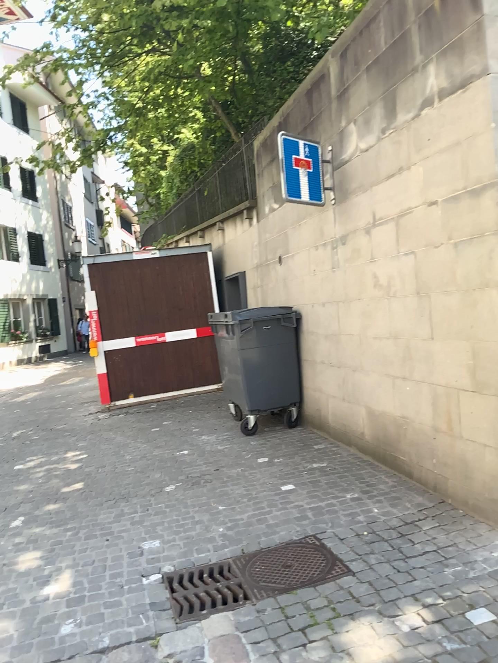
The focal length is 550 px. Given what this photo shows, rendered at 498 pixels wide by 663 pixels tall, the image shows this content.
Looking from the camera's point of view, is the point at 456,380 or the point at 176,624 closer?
the point at 176,624

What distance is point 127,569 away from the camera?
3107mm

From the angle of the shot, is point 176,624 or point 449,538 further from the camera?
point 449,538

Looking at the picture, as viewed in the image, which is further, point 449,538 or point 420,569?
point 449,538

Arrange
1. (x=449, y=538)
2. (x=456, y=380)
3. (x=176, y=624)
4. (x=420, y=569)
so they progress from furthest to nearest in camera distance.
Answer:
(x=456, y=380) > (x=449, y=538) > (x=420, y=569) > (x=176, y=624)

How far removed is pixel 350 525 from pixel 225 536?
0.76 meters

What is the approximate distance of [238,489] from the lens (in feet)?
13.7

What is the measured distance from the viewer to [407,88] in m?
3.62

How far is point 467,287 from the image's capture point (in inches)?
125

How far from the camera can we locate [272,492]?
13.3 feet

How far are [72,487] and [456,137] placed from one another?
3853 mm

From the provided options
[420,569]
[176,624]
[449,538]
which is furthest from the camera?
[449,538]

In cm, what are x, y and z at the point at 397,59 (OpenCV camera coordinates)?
(99, -183, 373)

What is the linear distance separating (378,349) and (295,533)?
5.26 feet

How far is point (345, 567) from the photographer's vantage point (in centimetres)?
285

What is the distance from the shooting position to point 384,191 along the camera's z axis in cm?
400

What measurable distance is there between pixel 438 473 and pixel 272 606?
60.0 inches

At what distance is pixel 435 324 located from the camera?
11.5 feet

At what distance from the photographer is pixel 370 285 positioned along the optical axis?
432cm

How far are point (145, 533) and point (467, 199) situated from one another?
2.84m

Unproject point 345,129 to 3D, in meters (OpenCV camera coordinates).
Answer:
(0.79, -1.67, 4.60)

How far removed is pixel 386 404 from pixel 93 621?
253 cm

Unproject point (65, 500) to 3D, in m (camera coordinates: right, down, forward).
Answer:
(-1.44, 1.33, 4.31)
